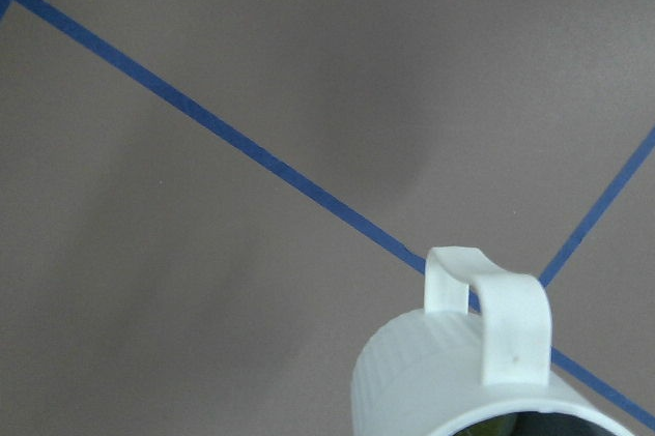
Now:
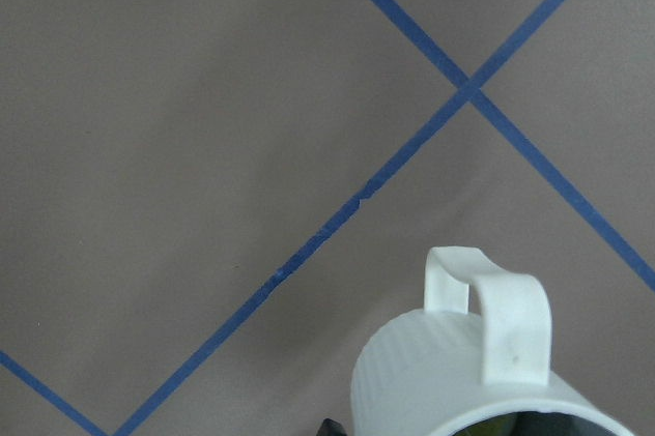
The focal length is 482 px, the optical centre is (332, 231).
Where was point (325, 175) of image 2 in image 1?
hidden
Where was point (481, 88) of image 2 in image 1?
hidden
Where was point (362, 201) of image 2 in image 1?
hidden
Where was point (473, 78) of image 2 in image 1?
hidden
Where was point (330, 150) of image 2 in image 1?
hidden
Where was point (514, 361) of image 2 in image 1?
moved
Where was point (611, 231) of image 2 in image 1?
[640, 414]
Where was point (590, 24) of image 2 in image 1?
[600, 263]
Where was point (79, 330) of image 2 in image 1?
out of view
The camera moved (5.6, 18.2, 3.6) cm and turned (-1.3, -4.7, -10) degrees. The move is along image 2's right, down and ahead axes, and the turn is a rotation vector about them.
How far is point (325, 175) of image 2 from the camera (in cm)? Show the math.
Match in image 1: hidden, so can't triangulate
Depth by eye: about 33.4 cm
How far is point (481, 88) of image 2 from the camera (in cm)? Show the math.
Match in image 1: hidden, so can't triangulate
Depth by eye: about 31.5 cm
